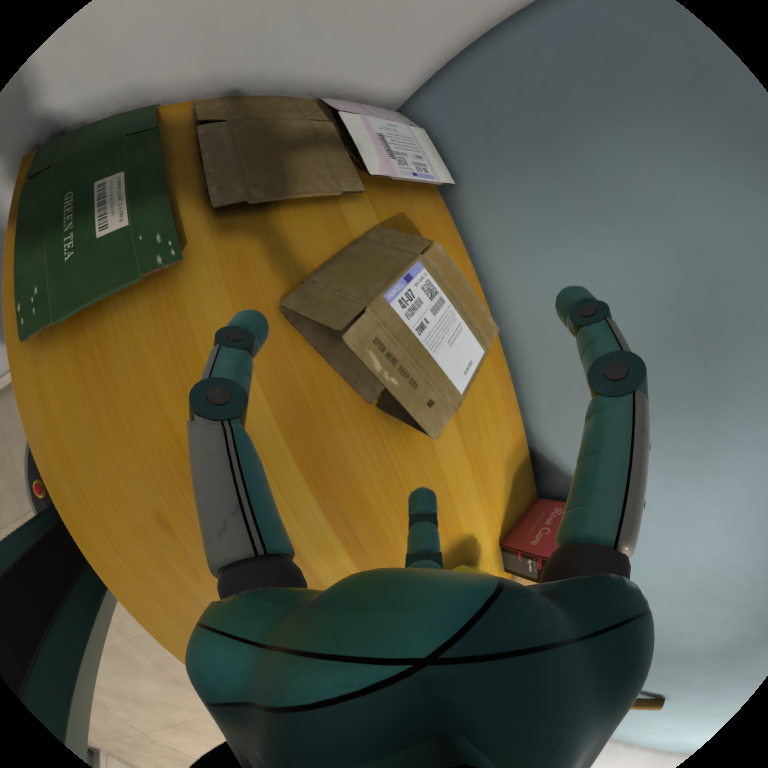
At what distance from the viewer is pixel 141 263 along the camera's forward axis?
6.46 inches

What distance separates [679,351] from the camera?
233 millimetres

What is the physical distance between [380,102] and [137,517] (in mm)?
677

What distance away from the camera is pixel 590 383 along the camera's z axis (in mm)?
65

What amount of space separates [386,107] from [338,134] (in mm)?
208

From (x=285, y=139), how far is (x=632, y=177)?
422mm

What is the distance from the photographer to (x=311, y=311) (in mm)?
241

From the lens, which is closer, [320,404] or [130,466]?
[130,466]

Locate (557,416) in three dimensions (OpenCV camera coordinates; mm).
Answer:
(290, 54, 425)

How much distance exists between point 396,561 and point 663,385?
42.1 centimetres

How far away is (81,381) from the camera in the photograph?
0.480ft

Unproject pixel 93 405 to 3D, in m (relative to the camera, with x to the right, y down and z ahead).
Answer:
(-0.238, 0.018, 0.153)

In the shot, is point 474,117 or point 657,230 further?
point 474,117

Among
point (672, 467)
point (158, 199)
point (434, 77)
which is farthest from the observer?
point (434, 77)

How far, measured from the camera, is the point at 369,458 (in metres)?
0.295

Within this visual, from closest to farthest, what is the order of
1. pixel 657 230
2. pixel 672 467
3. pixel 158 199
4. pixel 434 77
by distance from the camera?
pixel 158 199, pixel 657 230, pixel 672 467, pixel 434 77

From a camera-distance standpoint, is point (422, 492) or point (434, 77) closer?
point (422, 492)

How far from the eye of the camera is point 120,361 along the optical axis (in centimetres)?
17.0

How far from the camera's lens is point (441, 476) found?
350 millimetres

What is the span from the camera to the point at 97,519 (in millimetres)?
140

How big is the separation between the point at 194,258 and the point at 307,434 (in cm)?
19.8

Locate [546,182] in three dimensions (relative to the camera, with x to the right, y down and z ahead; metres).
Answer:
(0.221, -0.274, 0.285)

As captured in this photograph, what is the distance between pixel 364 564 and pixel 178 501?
0.668 feet
